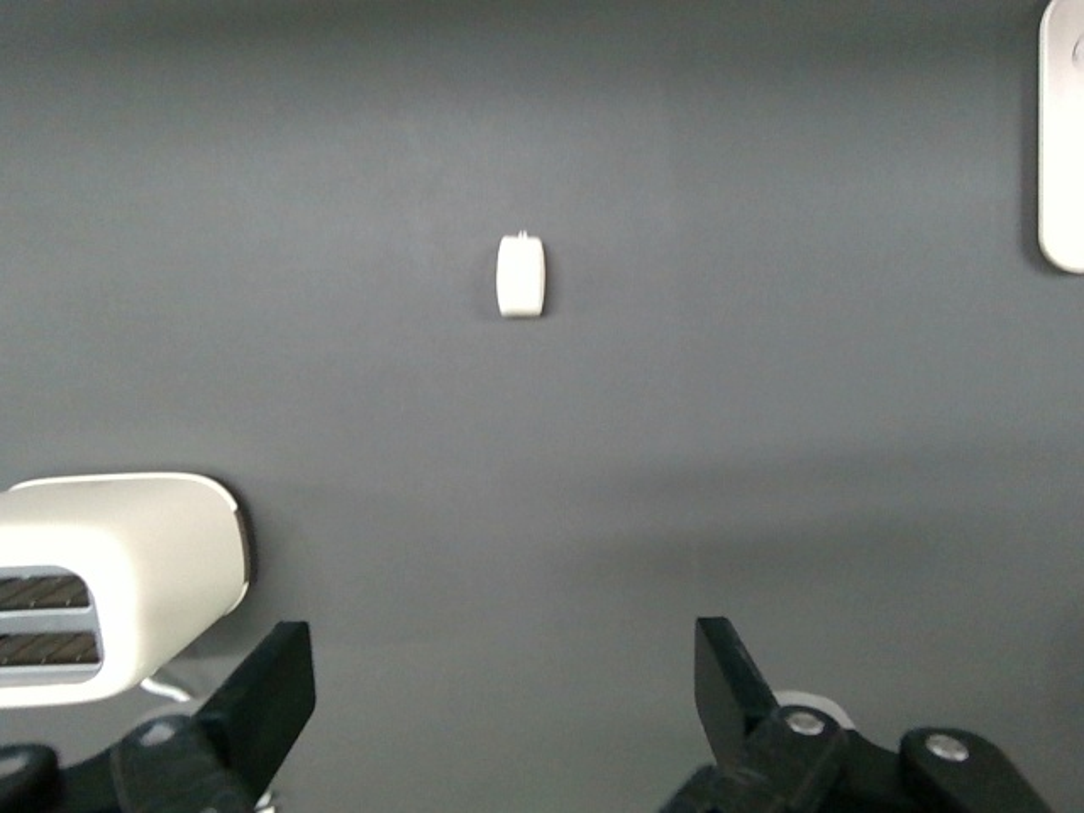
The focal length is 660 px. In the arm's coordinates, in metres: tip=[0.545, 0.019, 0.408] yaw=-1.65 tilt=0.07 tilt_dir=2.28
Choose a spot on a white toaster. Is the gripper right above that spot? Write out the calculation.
White toaster: at (117, 575)
Where the gripper would land: (560, 417)
Error right in the image ≈ -0.292 m
Error up in the image ≈ -0.078 m
Image right, in the arm's axes = (cos(yaw), sin(yaw)) = (cos(-1.65), sin(-1.65)) = (-0.079, -0.997)
Image up, in the arm's axes = (-sin(yaw), cos(yaw)) = (0.997, -0.079)
Move = error right * image right + error up * image up = -0.292 * (-0.079, -0.997) + (-0.078) * (0.997, -0.079) = (-0.055, 0.297) m
Target = tip + move = (0.545, 0.019) + (-0.055, 0.297) = (0.490, 0.316) m
Distance to move = sqrt((-0.055)^2 + 0.297^2) = 0.302 m
Lined up (within 0.02 m)? 0.302 >= 0.02, so no
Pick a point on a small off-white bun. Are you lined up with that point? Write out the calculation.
Small off-white bun: at (524, 276)
Where the gripper would land: (560, 417)
Error right in the image ≈ -0.026 m
Error up in the image ≈ 0.119 m
Image right, in the arm's axes = (cos(yaw), sin(yaw)) = (cos(-1.65), sin(-1.65)) = (-0.079, -0.997)
Image up, in the arm's axes = (-sin(yaw), cos(yaw)) = (0.997, -0.079)
Move = error right * image right + error up * image up = -0.026 * (-0.079, -0.997) + 0.119 * (0.997, -0.079) = (0.121, 0.017) m
Target = tip + move = (0.545, 0.019) + (0.121, 0.017) = (0.666, 0.036) m
Distance to move = sqrt(0.121^2 + 0.017^2) = 0.122 m
Lined up (within 0.02 m)? 0.122 >= 0.02, so no
